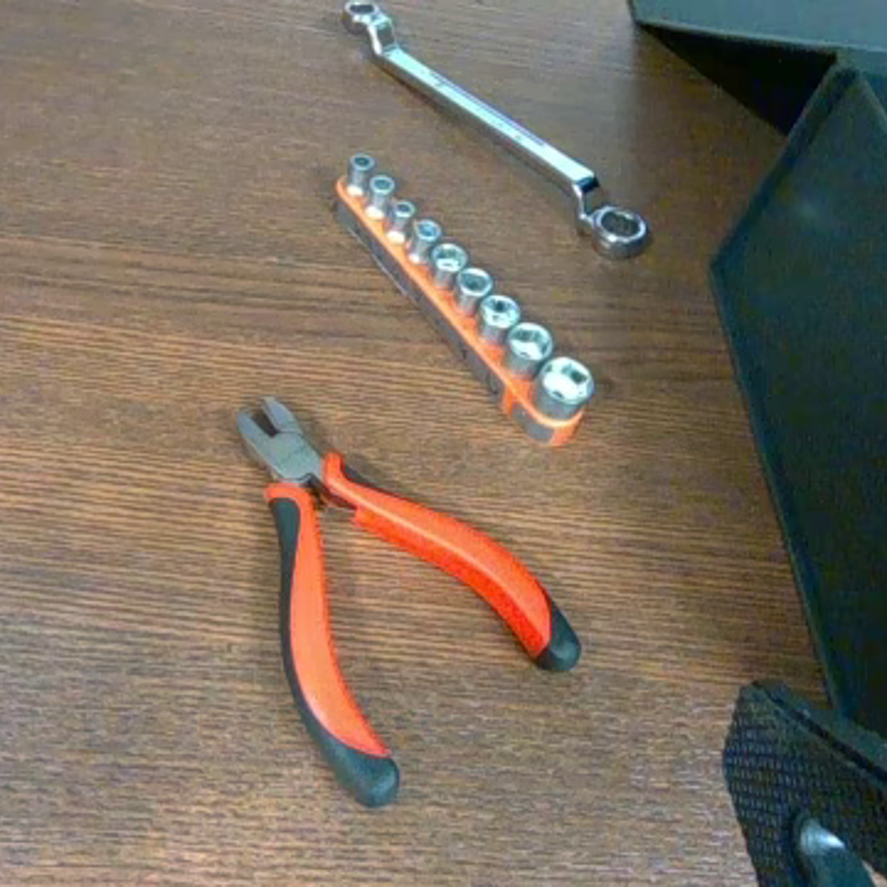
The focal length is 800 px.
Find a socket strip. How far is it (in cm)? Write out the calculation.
Position in the image: (538, 383)
Endpoints: (434, 325), (484, 274)
Size in the image = √((484 - 434)² + (325 - 274)²) = 71 px
Actual size ≈ 2.2 cm
Distance from the camera = focal length × actual size / size in the image = 800 × 2.2 / 71 = 24.8 cm
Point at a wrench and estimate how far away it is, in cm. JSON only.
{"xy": [614, 225], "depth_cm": 29.0}
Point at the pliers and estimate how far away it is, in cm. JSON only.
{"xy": [314, 476], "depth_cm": 21.5}
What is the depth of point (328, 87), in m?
0.33
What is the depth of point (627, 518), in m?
0.23
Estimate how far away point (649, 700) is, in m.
0.20
